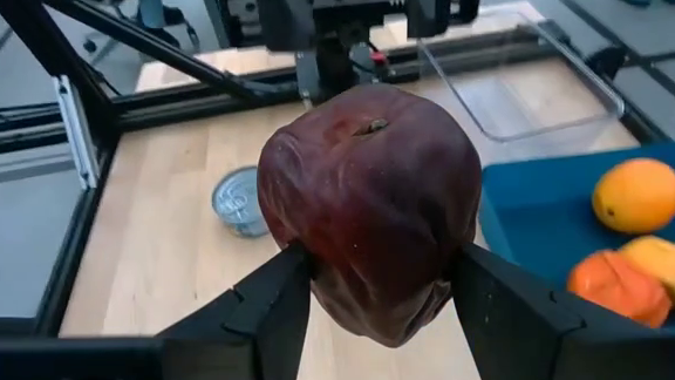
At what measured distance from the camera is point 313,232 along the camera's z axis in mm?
93

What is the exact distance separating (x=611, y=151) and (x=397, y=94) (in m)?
0.396

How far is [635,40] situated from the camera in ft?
6.626

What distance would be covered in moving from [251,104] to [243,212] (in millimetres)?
228

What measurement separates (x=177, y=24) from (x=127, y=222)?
2041 mm

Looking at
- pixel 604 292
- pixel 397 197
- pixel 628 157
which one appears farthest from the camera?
pixel 628 157

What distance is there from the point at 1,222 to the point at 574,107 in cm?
82.6

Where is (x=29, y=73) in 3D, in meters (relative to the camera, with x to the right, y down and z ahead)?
(-1.872, -0.710, 2.341)

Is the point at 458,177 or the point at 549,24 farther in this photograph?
the point at 549,24

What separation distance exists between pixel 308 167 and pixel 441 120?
36mm

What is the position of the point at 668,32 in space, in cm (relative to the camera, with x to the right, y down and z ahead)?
(182.7, -86.9, 203.4)

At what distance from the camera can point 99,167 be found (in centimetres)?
54.3

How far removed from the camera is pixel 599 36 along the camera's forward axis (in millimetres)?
2074

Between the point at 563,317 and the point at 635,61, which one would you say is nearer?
the point at 563,317

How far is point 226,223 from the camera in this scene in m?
0.437

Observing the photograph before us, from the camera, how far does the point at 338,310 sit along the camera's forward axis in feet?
0.353

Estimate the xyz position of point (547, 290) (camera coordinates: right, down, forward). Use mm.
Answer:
(40, 19, 71)

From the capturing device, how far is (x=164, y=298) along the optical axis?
16.46 inches

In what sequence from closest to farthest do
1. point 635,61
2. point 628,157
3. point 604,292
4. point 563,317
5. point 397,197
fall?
1. point 563,317
2. point 397,197
3. point 604,292
4. point 628,157
5. point 635,61

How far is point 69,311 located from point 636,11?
118.16 inches

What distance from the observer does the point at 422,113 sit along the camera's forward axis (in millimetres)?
97

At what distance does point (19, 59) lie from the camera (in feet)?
8.159
